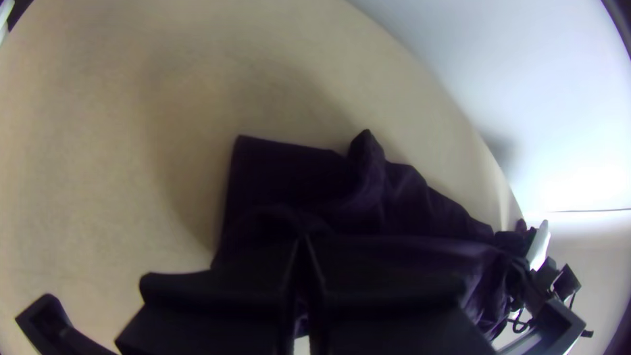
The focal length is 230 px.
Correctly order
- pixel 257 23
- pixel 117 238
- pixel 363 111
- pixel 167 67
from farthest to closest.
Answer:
pixel 363 111 → pixel 257 23 → pixel 167 67 → pixel 117 238

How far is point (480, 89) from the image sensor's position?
14.50 inches

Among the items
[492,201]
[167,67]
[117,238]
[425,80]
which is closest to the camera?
[117,238]

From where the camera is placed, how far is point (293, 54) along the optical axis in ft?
0.556

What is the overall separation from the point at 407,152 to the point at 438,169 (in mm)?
63

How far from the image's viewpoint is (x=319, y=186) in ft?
0.503

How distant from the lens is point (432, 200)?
0.721 feet

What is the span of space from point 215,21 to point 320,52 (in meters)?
0.092

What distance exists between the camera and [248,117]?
0.491 ft

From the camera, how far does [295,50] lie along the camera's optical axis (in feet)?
0.560

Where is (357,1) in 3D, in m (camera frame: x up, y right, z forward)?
(0.287, 0.073, 0.299)

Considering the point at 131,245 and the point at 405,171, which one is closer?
the point at 131,245

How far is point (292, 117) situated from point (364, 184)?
71 mm

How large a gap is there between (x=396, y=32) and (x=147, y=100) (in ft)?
1.279

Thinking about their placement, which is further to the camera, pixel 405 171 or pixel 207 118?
pixel 405 171

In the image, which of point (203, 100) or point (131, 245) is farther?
point (203, 100)

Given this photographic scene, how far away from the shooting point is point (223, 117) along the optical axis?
0.142 m

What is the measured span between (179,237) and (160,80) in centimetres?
10.4

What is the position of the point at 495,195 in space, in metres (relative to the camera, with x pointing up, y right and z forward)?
(-0.033, 0.362, 0.364)

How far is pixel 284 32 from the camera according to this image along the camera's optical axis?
16.7 centimetres

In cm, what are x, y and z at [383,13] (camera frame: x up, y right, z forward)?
(27.1, 11.7, 30.5)

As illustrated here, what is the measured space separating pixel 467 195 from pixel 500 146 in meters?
0.375

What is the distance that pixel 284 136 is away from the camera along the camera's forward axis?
160 mm
